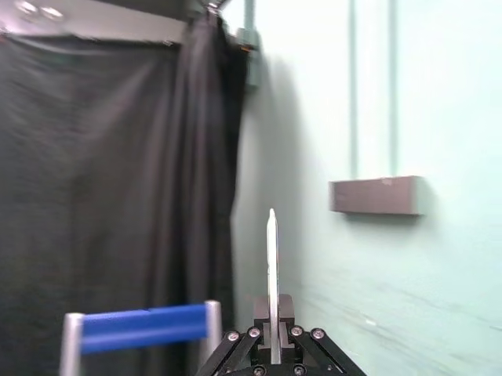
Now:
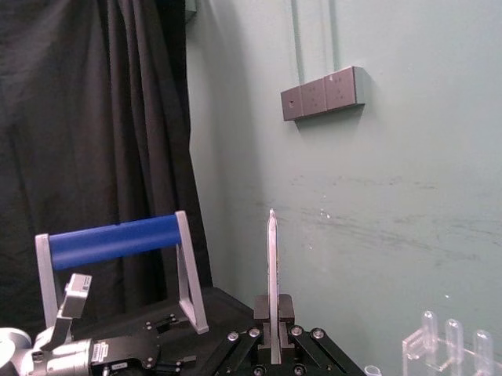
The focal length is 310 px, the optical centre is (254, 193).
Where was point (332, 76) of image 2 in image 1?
[388, 180]
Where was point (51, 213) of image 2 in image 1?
[94, 262]
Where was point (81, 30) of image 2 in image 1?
[152, 97]
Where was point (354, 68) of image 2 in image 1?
[414, 178]
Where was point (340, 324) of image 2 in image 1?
out of view
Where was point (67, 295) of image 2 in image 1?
out of view
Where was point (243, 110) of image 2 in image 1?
[291, 187]
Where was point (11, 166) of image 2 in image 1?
[69, 213]
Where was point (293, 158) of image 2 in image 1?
[338, 249]
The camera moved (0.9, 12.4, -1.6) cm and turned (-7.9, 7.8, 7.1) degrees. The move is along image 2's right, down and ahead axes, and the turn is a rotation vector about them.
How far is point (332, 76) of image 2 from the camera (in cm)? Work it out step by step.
In image 1: (388, 180)
Lens distortion: small
Without the rotation = (388, 180) rotated by (7.9, -7.8, -7.1) degrees = (337, 125)
Disparity in y = 125 − 76 = 49 px
Pixels from centre = 125 − 193 = -68 px
Depth = (focal length × move down − pixels from centre × move ahead) ÷ disparity = (310 × 12.4 − (-68) × (-1.6)) ÷ 49 = (3844 − 108.8) ÷ 49 = 3735.2 ÷ 49 = 76.2 cm
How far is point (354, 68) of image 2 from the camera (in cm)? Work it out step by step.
In image 1: (414, 178)
Lens distortion: small
Without the rotation = (414, 178) rotated by (7.9, -7.8, -7.1) degrees = (361, 120)
Disparity in y = 120 − 68 = 52 px
Pixels from centre = 120 − 193 = -73 px
Depth = (focal length × move down − pixels from centre × move ahead) ÷ disparity = (310 × 12.4 − (-73) × (-1.6)) ÷ 52 = (3844 − 116.8) ÷ 52 = 3727.2 ÷ 52 = 71.7 cm
